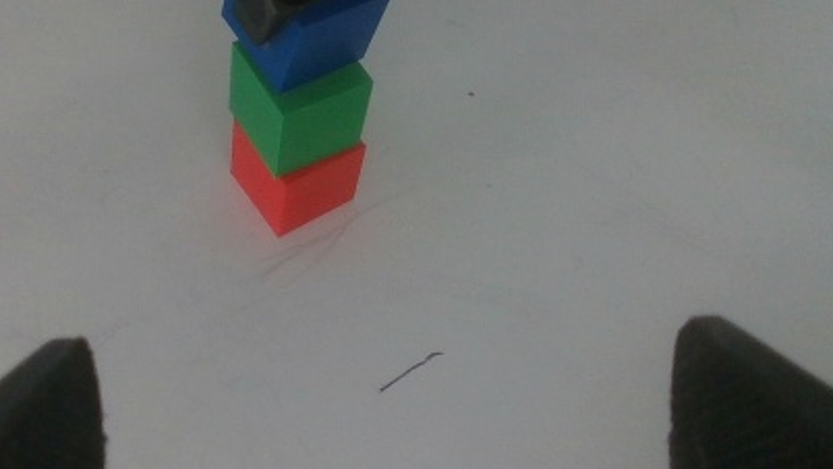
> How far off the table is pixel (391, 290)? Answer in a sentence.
Relative to the table, the height of pixel (391, 290) is 0.0 inches.
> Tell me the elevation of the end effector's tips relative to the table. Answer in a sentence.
The tool tip's height over the table is 13.0 inches.
